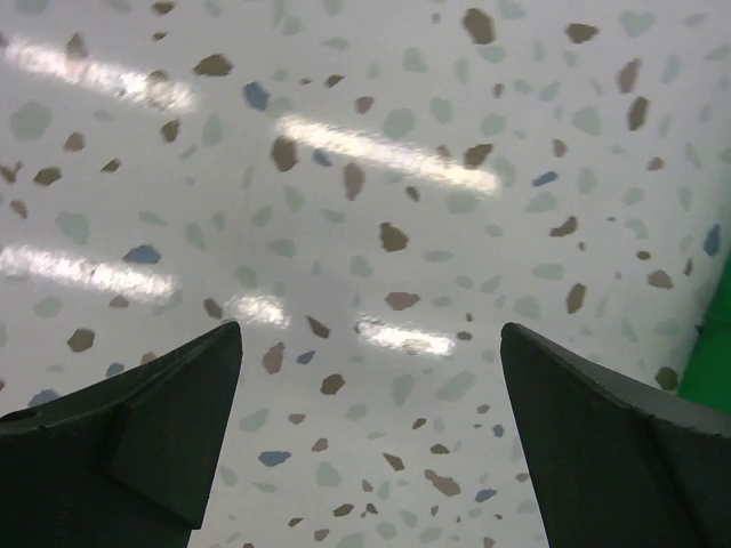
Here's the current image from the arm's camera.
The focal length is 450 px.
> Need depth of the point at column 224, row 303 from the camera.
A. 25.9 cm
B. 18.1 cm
A. 25.9 cm
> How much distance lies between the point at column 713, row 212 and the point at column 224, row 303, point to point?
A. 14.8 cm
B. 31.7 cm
B. 31.7 cm
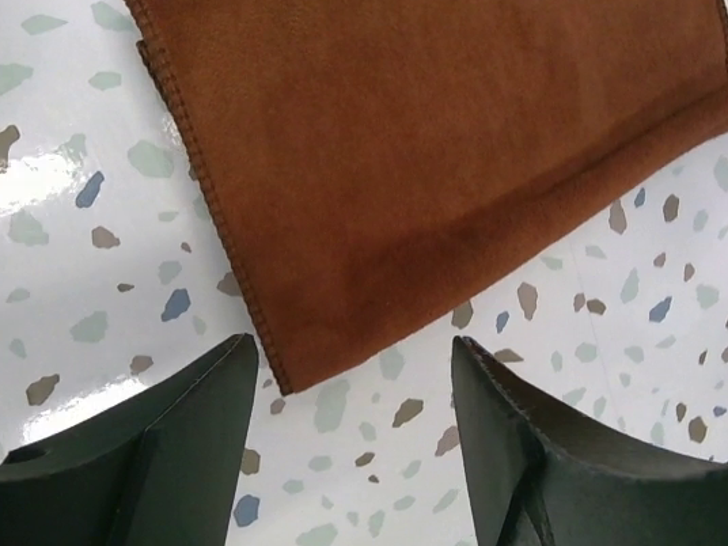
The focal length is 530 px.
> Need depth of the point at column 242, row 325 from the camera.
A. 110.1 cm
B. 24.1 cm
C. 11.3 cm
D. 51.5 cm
B. 24.1 cm
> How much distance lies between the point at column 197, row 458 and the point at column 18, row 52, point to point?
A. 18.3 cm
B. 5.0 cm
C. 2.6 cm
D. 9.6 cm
A. 18.3 cm
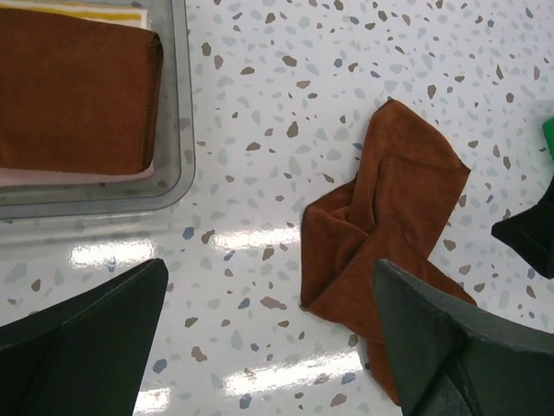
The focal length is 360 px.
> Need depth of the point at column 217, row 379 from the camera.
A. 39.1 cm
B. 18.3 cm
A. 39.1 cm
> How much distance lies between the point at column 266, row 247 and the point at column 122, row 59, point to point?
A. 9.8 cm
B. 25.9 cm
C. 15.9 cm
B. 25.9 cm
